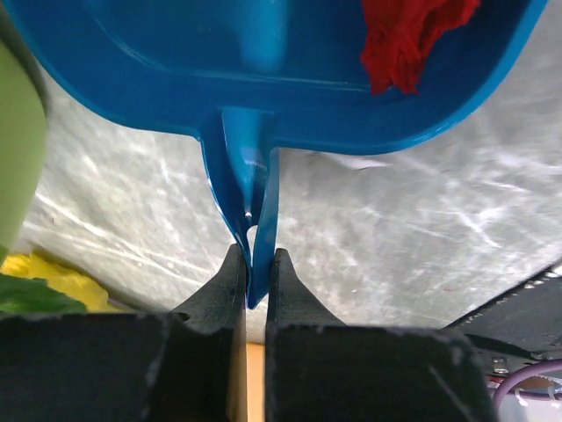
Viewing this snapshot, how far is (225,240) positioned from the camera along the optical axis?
0.214 m

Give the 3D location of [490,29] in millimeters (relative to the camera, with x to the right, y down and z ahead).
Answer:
(44, -38, 70)

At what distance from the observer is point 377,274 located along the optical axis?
0.707 feet

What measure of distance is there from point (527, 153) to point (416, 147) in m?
0.038

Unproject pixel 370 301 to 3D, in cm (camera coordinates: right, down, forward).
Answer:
(6.6, 6.5, 25.2)

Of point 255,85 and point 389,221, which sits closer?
point 255,85

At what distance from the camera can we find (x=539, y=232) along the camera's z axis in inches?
6.12

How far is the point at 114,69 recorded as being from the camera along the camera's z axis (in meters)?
0.101

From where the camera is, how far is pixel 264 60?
0.101 metres

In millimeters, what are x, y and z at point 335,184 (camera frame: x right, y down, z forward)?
(25, -13, 154)

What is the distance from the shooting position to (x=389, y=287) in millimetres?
226

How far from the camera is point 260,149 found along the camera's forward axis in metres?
0.102

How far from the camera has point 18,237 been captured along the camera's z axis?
0.270 metres

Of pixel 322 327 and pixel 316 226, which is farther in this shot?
pixel 316 226

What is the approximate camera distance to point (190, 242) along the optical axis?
22.4 centimetres

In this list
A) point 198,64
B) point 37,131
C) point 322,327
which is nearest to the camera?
point 322,327

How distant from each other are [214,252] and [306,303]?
15.3cm

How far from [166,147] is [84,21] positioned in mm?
63

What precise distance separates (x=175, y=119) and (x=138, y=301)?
307mm

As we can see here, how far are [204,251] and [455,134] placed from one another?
16.6 cm

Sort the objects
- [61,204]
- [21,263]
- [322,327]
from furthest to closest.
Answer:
1. [21,263]
2. [61,204]
3. [322,327]

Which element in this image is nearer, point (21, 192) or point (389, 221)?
point (21, 192)

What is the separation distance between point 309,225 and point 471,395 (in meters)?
0.154
